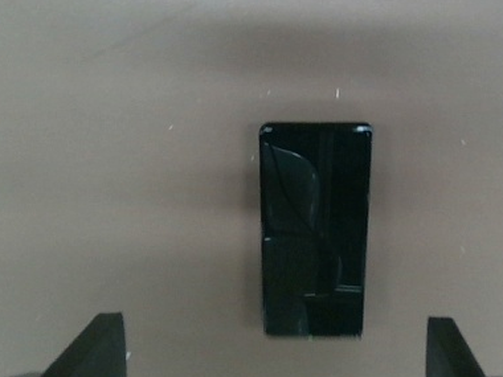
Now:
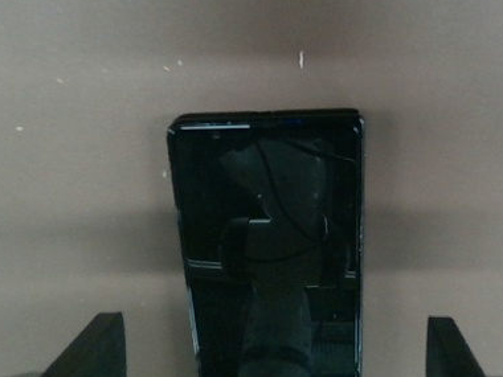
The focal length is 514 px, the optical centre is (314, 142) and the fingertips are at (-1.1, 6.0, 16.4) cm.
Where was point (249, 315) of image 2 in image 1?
[294, 250]
